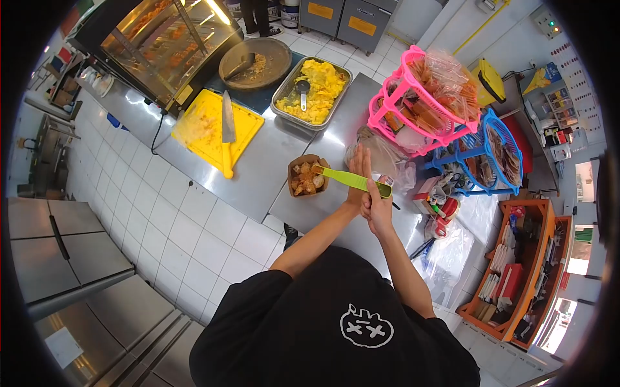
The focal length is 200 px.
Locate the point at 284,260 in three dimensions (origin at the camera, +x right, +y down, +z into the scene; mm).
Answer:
(-56, 139, 426)

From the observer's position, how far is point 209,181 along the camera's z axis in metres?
0.675

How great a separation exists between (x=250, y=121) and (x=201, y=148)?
0.220 m

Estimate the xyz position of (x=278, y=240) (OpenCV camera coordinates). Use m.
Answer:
(-0.241, 0.327, 1.502)

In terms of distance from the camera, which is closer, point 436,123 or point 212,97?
point 436,123

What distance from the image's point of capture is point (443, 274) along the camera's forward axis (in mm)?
678

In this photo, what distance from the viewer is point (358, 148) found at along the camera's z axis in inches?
21.10

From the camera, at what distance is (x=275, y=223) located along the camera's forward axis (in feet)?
4.987

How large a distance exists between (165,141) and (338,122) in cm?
72.9

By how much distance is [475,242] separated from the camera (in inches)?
27.57

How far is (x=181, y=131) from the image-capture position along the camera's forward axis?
2.029 ft

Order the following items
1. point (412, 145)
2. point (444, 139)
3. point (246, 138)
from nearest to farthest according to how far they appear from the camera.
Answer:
point (444, 139) < point (412, 145) < point (246, 138)

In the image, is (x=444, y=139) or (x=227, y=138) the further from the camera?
(x=227, y=138)

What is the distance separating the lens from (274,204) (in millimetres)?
683

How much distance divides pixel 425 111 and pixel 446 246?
565 millimetres

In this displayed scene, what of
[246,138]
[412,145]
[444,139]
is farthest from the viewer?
[246,138]

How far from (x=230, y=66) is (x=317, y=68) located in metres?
0.344

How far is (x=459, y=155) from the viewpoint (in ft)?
1.667

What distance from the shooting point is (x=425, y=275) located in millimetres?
679

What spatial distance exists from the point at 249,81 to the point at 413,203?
796mm

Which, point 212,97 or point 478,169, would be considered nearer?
point 478,169

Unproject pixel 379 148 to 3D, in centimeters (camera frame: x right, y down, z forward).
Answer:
(18.7, -13.3, 49.0)

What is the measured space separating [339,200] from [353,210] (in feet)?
0.662
